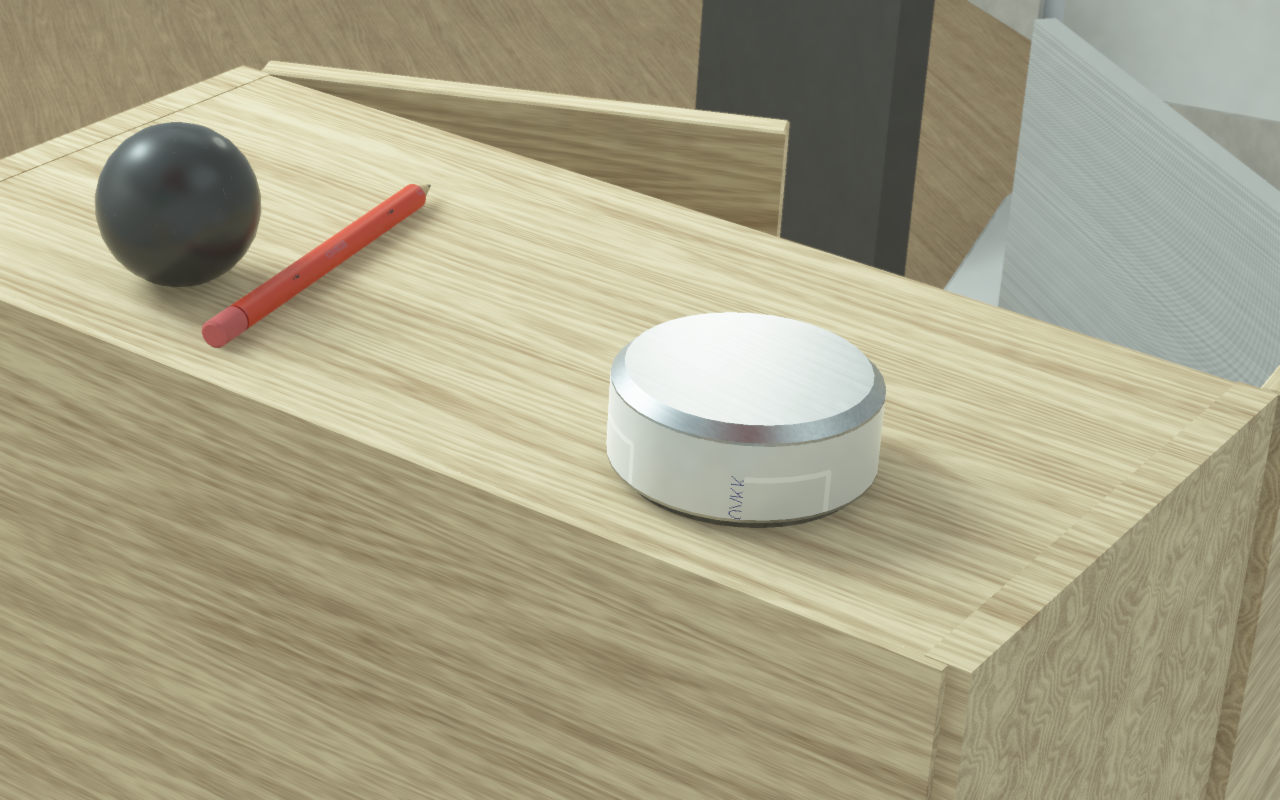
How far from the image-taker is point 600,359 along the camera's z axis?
91.8 centimetres

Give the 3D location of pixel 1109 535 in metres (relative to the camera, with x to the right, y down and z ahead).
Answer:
(0.143, 0.041, 0.830)

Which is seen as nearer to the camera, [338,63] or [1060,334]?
[1060,334]

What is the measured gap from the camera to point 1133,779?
917 millimetres

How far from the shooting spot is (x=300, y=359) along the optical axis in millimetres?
906

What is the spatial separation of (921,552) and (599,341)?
0.539 ft

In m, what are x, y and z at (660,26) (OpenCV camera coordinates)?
(0.043, -0.778, 5.691)

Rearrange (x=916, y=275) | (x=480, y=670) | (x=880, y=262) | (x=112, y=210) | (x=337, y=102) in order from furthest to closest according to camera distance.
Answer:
(x=916, y=275) > (x=880, y=262) > (x=337, y=102) > (x=112, y=210) > (x=480, y=670)

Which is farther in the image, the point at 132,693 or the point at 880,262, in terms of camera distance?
the point at 880,262

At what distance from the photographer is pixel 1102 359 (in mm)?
940

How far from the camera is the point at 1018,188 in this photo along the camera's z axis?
7.896ft

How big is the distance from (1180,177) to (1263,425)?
1.24 metres

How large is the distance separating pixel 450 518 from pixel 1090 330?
1.52 meters

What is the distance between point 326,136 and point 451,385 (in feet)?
0.72

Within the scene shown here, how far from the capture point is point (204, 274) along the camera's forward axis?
93.3 cm

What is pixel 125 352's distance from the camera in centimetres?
90.6

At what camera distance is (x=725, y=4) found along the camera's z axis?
389.4 centimetres
